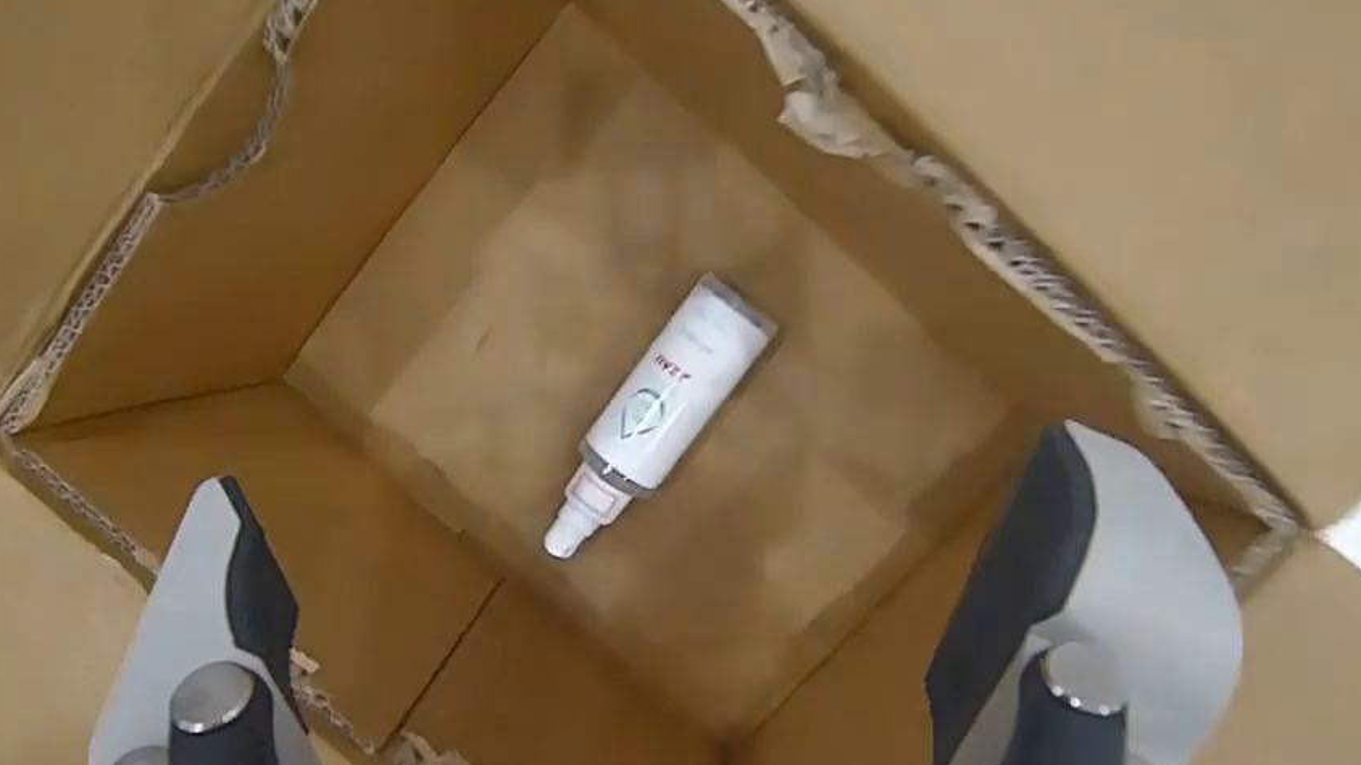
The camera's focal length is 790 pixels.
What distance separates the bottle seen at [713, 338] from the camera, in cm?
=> 32.1 centimeters or so.
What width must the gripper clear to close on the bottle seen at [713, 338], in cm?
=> 3.7 centimeters wide.
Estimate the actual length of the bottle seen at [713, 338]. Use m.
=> Best guess, 0.140 meters.
